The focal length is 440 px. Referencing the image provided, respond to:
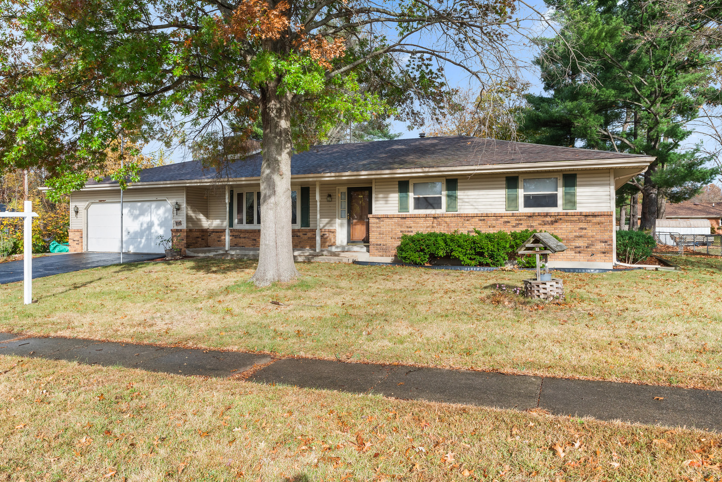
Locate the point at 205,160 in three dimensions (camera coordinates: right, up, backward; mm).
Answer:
(-4946, 2548, -13836)

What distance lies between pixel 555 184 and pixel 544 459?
11642 mm

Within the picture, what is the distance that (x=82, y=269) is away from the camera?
44.6ft

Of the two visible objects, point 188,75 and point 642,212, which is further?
point 642,212

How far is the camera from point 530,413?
11.7ft

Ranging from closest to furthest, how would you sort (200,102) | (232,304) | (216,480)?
(216,480) → (232,304) → (200,102)

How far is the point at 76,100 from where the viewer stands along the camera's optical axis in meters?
9.59

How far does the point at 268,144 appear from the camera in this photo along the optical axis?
10.3 meters

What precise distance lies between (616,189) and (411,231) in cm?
1353

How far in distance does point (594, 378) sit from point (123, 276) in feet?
39.0

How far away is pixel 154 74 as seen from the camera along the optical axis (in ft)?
29.8

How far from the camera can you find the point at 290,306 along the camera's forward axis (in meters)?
8.23

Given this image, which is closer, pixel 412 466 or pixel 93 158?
pixel 412 466

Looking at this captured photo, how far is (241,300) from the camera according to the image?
8.82 metres

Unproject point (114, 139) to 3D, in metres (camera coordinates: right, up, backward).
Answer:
(-5.72, 2.35, -10.09)

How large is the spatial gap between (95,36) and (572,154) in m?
12.6

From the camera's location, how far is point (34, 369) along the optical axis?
15.6ft

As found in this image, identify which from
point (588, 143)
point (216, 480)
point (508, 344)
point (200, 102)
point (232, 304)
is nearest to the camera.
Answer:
point (216, 480)

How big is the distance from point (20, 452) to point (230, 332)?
359cm

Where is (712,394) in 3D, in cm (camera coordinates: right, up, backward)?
(322, -141, -399)

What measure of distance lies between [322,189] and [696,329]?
41.1 feet

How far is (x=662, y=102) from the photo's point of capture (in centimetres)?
1848

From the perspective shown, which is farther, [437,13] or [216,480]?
[437,13]
